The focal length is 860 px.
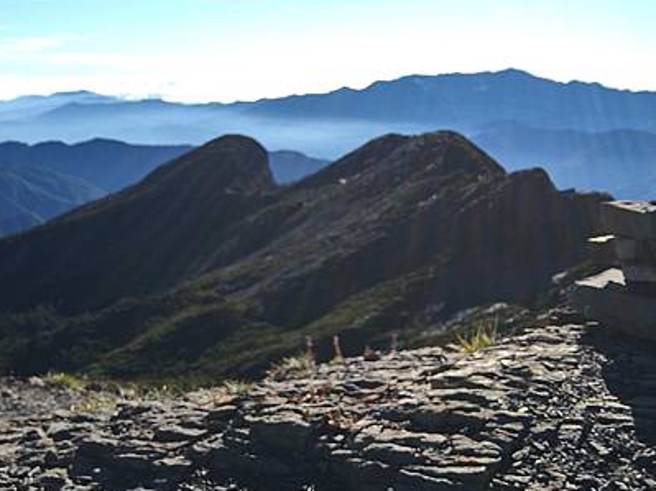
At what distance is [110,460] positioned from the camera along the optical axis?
12274 millimetres

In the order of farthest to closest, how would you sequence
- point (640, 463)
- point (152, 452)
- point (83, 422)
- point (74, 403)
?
1. point (74, 403)
2. point (83, 422)
3. point (152, 452)
4. point (640, 463)

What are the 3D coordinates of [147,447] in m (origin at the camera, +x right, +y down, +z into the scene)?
(-2.60, 2.91, 12.45)

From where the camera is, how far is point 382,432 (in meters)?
11.2

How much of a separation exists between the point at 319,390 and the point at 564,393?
3.87m

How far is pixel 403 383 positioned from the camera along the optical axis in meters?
13.5

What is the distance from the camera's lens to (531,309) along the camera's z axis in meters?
52.4

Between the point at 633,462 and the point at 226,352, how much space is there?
6880 centimetres

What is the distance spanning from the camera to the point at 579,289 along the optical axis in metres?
15.2

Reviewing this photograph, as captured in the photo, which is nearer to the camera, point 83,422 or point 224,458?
point 224,458

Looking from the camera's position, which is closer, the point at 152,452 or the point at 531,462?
the point at 531,462

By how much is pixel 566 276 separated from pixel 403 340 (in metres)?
12.1

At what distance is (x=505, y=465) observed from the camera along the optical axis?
10112mm

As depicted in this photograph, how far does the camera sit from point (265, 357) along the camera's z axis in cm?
6738

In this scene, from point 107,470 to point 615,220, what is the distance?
902cm

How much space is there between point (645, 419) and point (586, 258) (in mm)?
61357

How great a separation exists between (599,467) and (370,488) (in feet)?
8.87

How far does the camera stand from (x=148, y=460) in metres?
12.1

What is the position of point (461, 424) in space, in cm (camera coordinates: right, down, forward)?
(172, 232, 1107)

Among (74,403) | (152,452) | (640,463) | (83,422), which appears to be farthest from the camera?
(74,403)

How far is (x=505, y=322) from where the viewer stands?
47.2 metres

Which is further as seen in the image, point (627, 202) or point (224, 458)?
point (627, 202)

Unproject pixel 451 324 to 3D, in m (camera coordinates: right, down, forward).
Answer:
(9.02, 5.77, 62.51)
